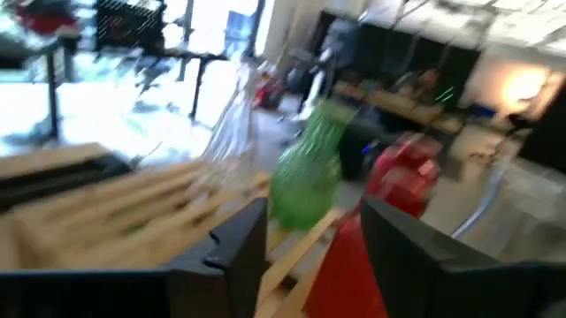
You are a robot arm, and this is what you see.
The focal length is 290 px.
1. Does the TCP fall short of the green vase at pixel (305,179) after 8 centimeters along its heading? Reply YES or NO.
YES.
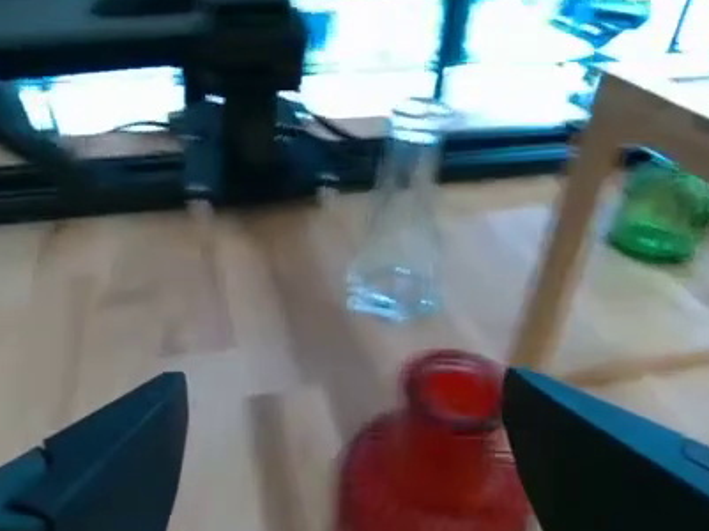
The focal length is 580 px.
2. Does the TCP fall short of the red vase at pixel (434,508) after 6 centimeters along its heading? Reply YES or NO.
NO.
